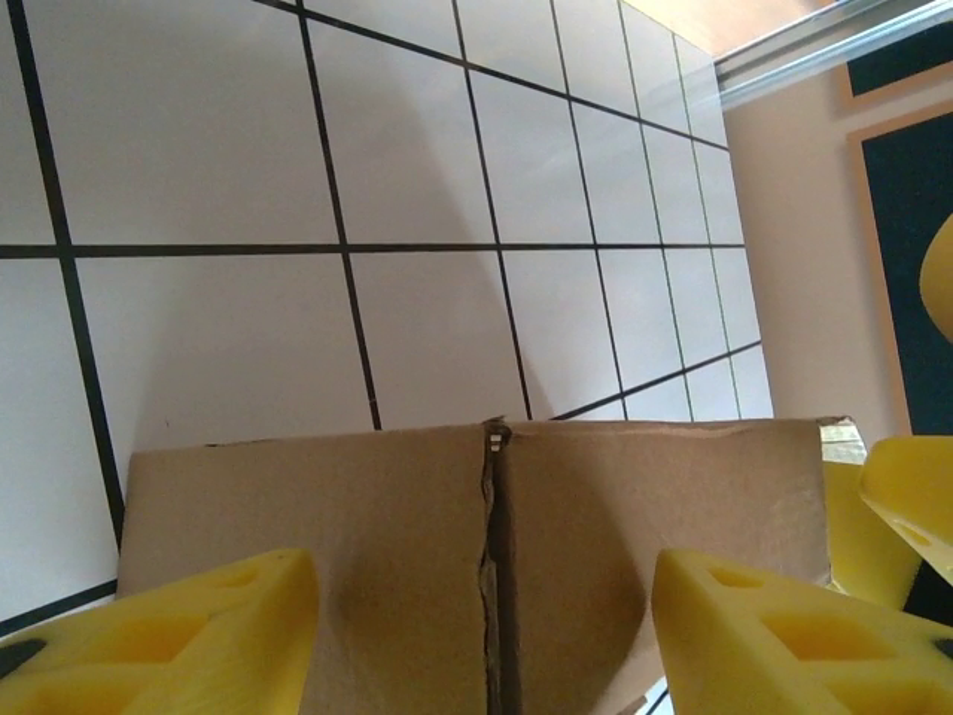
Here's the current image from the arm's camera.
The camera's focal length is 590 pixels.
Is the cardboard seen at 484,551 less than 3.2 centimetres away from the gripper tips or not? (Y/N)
Y.
